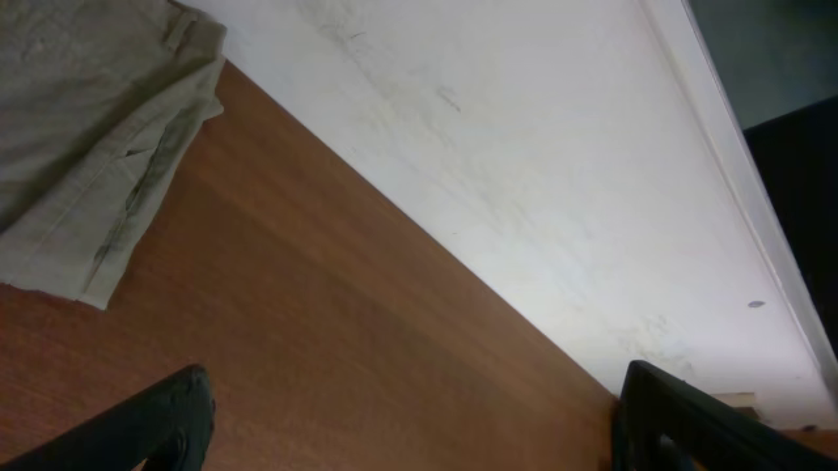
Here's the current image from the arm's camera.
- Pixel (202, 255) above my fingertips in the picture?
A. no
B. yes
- B
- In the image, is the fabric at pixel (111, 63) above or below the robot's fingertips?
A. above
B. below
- A
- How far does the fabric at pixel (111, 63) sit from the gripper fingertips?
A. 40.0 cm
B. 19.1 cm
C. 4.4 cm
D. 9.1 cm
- A
